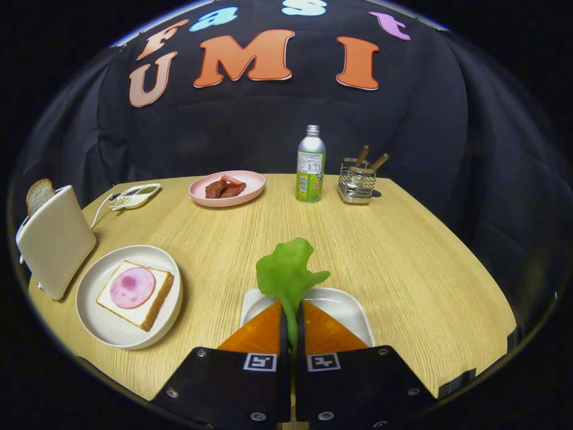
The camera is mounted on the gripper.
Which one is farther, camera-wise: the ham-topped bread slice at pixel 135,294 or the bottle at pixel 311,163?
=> The bottle
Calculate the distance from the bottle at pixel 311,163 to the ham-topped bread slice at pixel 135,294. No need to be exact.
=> 17 inches
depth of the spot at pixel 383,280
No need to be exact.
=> 10 inches
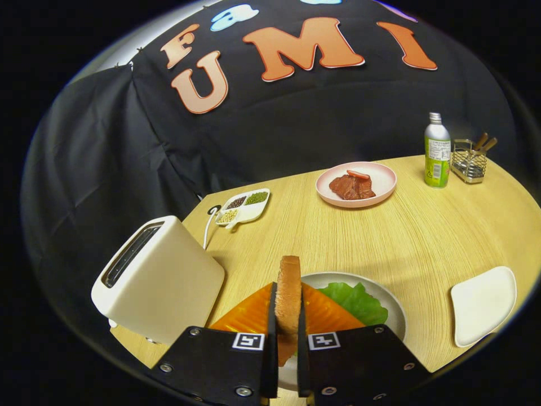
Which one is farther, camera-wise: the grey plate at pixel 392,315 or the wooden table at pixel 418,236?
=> The wooden table
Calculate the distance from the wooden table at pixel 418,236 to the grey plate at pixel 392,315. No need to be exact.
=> 7 inches
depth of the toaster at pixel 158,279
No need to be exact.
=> 7 inches
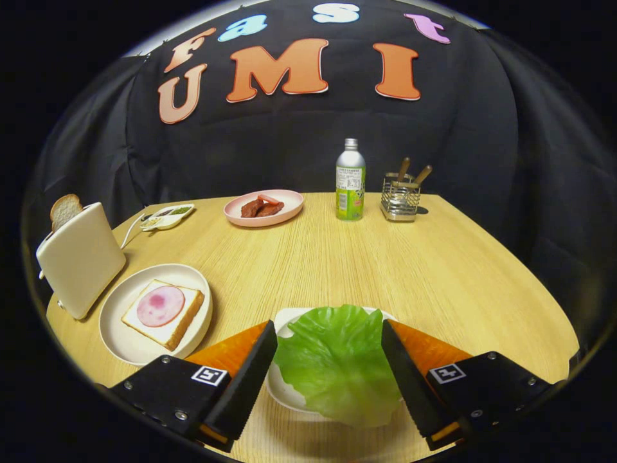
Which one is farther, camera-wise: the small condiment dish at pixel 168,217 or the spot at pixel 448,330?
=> The small condiment dish at pixel 168,217
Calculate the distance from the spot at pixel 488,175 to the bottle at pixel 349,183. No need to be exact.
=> 23 inches
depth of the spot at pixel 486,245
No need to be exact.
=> 13 inches
